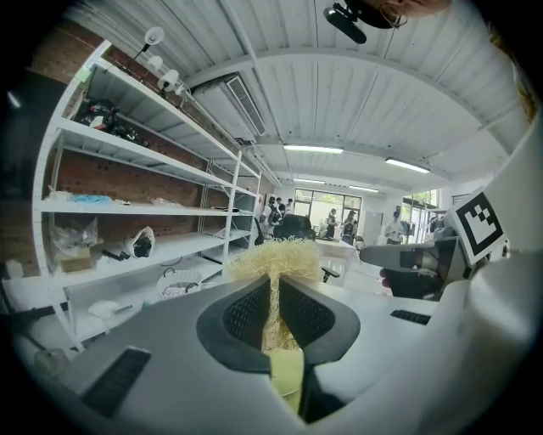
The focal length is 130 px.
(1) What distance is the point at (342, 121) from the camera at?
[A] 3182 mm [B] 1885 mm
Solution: [B]
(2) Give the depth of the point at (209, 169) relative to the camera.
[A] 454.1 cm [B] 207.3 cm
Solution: [B]
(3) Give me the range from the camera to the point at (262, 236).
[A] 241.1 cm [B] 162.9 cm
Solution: [A]
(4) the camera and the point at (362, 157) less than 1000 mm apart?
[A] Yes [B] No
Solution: [B]
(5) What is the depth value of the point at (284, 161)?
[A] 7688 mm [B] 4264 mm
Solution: [B]
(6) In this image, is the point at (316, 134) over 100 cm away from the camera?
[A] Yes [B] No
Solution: [A]
